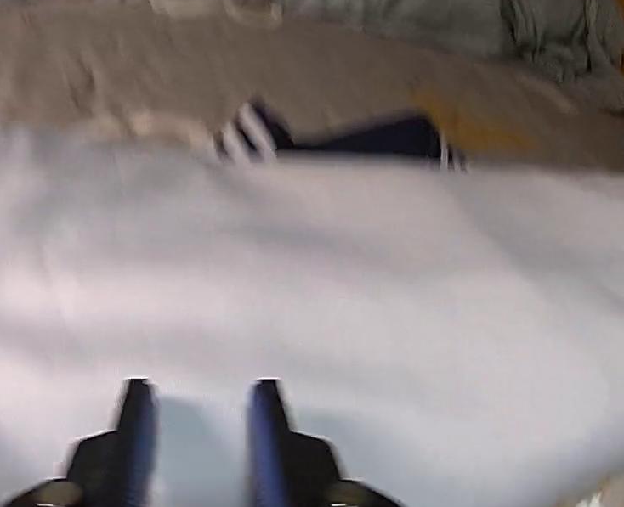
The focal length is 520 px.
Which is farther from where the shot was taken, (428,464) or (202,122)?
(202,122)

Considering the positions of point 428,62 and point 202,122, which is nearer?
point 202,122

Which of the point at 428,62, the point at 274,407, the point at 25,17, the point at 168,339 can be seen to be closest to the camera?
the point at 274,407

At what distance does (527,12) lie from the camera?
799 mm

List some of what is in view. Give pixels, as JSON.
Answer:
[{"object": "large white garment", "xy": [202, 273]}]

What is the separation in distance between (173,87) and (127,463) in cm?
35.9

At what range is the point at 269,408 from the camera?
0.346 ft

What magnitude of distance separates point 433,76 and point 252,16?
0.218 m

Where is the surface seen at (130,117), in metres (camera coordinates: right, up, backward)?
(-0.123, 0.095, -0.337)

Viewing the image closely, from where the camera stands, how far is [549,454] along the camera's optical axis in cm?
14.6

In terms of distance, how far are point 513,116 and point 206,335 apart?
528 mm

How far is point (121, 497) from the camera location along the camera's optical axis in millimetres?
72

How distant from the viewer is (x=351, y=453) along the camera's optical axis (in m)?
0.125

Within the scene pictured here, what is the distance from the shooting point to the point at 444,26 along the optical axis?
684 millimetres

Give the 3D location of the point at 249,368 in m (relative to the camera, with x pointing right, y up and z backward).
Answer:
(-0.015, -0.029, -0.129)

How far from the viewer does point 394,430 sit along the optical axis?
0.132 metres

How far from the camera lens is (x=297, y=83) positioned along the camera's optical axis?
0.441 m

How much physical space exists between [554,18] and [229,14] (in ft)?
2.058
